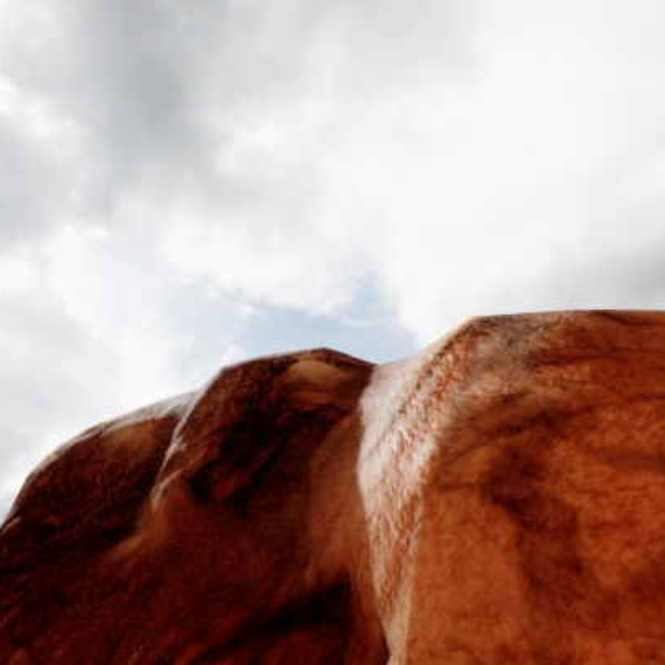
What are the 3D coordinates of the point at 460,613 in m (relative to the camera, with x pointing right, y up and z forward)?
(0.81, -1.84, 3.45)

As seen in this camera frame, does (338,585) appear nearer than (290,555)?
Yes

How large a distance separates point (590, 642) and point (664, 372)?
2132mm

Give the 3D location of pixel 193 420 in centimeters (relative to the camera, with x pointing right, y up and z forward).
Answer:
(-246, -157, 886)

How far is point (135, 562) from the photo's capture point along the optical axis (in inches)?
271

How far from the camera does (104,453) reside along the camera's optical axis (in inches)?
431

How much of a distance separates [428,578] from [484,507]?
2.08ft

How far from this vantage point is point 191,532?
264 inches

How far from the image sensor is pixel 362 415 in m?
6.61

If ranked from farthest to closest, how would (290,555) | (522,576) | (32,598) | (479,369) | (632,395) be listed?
(32,598)
(290,555)
(479,369)
(632,395)
(522,576)

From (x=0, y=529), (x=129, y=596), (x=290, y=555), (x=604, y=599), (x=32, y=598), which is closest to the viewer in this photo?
(x=604, y=599)

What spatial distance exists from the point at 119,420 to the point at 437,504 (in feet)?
32.0

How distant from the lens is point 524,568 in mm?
3424

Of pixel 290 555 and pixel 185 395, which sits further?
pixel 185 395

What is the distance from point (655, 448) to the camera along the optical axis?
3.60 meters

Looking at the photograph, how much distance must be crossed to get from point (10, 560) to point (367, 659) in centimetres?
912

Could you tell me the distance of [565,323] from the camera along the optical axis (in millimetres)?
5134

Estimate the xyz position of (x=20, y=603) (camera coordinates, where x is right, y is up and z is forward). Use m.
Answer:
(-5.33, -4.66, 8.05)

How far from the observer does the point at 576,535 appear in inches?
134

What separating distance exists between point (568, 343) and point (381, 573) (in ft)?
8.16

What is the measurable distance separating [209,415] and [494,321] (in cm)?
497

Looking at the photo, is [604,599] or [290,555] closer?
[604,599]

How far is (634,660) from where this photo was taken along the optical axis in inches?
113
